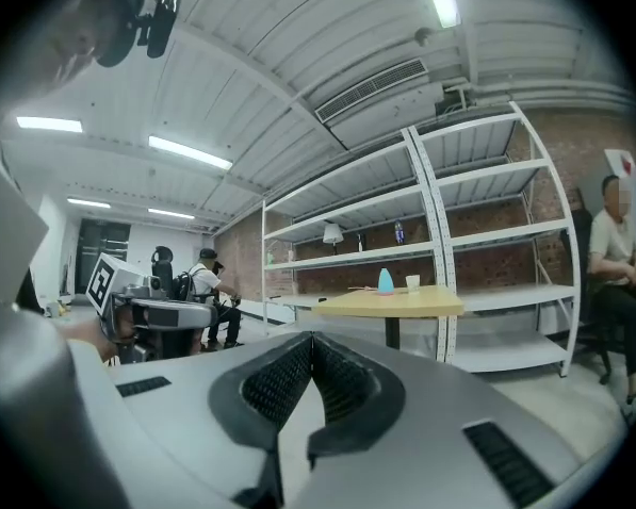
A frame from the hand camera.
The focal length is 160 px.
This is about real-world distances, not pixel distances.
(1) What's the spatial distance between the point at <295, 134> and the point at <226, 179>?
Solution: 1.57 m
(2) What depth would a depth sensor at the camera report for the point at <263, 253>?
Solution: 2.08 m
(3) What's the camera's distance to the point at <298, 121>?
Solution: 1.76 m
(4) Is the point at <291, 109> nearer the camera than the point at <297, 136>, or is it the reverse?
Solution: the point at <291, 109>
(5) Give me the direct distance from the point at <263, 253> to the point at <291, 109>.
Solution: 1.89 m
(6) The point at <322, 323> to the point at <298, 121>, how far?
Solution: 2.79 m
